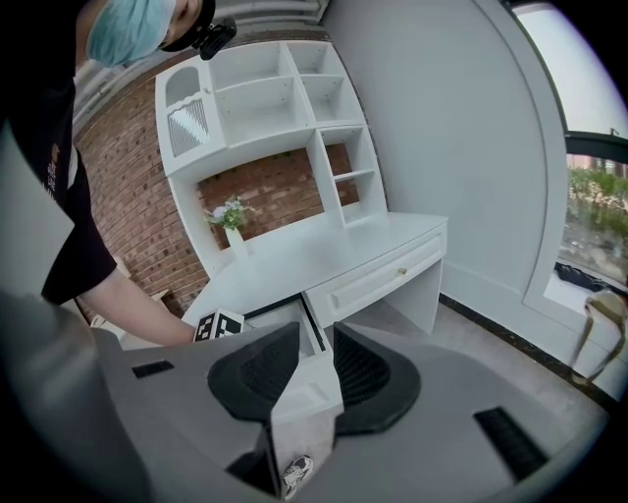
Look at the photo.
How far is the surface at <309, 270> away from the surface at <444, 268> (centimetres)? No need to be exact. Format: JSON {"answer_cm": 97}
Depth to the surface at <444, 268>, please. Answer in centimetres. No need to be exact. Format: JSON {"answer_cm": 81}
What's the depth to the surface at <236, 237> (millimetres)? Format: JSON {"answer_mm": 746}
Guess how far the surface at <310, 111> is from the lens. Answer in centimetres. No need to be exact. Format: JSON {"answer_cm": 56}
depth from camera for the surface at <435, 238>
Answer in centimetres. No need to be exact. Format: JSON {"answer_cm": 47}
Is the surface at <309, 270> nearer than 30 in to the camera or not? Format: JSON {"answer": true}
